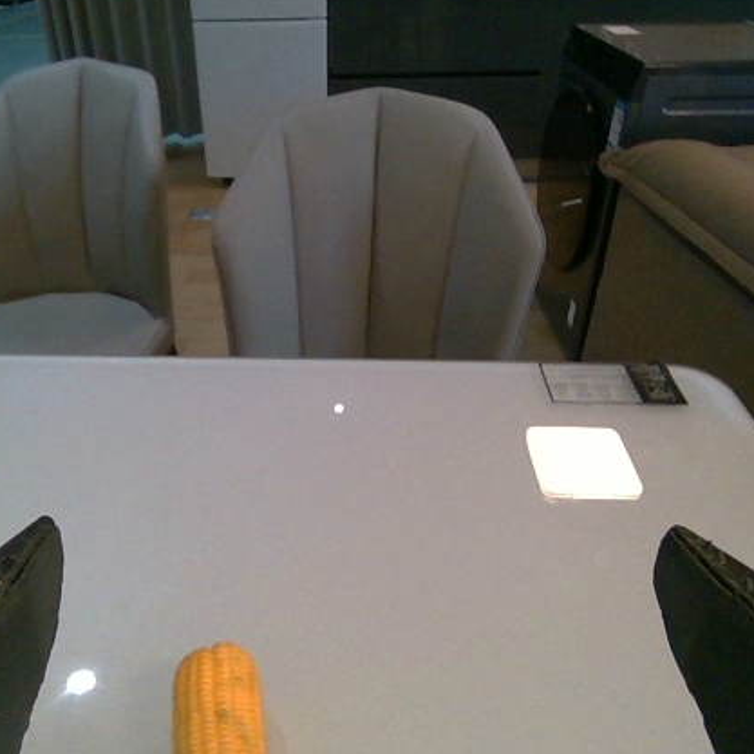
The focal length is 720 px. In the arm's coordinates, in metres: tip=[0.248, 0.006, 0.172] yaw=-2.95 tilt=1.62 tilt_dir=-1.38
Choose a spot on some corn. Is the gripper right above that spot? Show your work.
Corn: at (217, 725)
Going straight down, the gripper lands: below the picture
Offset right in the picture ≈ -0.060 m
Offset up in the picture ≈ 0.180 m
Picture right, in the arm's axes = (cos(yaw), sin(yaw)) = (cos(-2.95), sin(-2.95)) = (-0.982, -0.190)
Picture up, in the arm's axes = (-sin(yaw), cos(yaw)) = (0.190, -0.982)
Move = offset right · picture right + offset up · picture up = -0.060 · (-0.982, -0.190) + 0.180 · (0.190, -0.982) = (0.093, -0.165) m
Goal = tip + move = (0.248, 0.006) + (0.093, -0.165) = (0.341, -0.159) m
Length of the move = √(0.093² + (-0.165)²) = 0.189 m
Lined up (within 0.02 m)? 0.189 ≥ 0.02, so no
